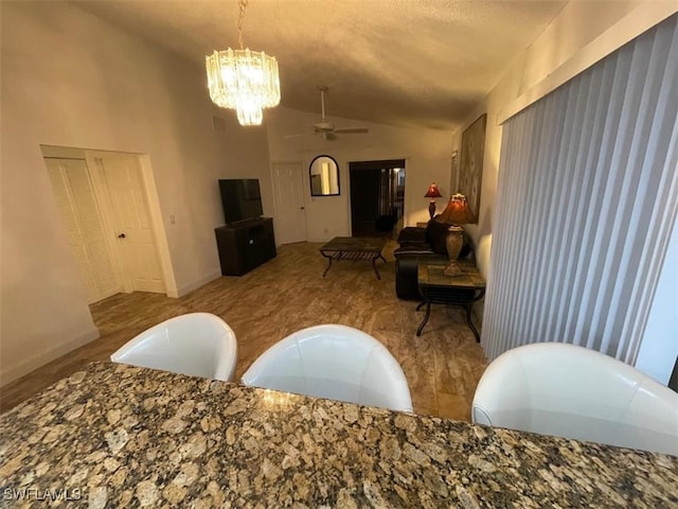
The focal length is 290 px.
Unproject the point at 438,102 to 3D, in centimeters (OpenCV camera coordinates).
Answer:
(129, -198, 373)

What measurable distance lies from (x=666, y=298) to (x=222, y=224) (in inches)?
198

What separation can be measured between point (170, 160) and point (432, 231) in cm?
383

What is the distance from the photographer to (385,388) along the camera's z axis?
1.02 meters

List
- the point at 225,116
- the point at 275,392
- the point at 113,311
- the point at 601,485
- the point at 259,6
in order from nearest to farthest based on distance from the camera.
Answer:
the point at 601,485
the point at 275,392
the point at 259,6
the point at 113,311
the point at 225,116

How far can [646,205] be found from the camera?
0.99 meters

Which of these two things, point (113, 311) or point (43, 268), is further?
point (113, 311)

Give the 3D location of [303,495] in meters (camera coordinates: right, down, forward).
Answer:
(-0.07, 0.49, 0.59)

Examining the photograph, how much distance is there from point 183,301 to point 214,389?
345 centimetres

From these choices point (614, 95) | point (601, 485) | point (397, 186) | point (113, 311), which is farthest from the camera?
point (397, 186)

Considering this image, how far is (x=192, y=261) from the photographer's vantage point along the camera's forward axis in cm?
428

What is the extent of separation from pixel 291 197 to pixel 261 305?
152 inches

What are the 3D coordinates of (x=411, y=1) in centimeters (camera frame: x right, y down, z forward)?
(42, -145, 165)

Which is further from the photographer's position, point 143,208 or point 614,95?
point 143,208

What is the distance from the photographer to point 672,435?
0.79 metres

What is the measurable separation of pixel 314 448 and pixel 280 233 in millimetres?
6441

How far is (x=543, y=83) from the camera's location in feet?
4.80

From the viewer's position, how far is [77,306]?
288 centimetres

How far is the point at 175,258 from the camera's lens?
3988 mm

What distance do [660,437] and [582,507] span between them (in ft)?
1.73

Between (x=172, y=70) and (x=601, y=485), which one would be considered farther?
(x=172, y=70)

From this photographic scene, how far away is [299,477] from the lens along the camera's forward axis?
2.05 feet

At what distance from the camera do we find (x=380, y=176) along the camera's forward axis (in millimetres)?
9078
